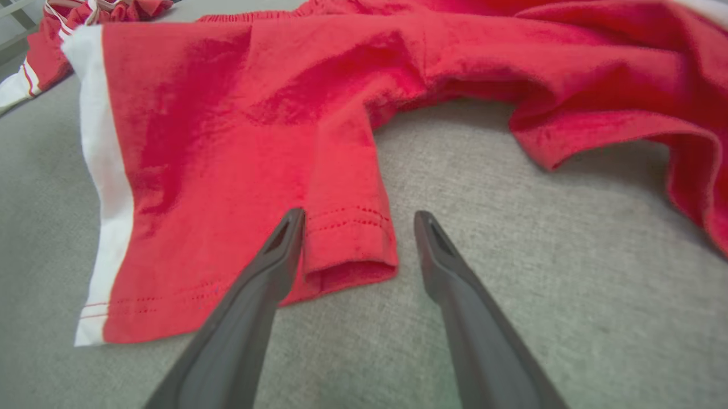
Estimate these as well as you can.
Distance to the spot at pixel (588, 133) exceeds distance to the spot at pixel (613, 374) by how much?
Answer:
2.5 centimeters.
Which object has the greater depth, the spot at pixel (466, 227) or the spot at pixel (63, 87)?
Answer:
The spot at pixel (63, 87).
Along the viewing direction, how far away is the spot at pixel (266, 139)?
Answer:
15.3 centimeters.
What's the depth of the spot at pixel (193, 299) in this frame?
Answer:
11.5 centimeters.
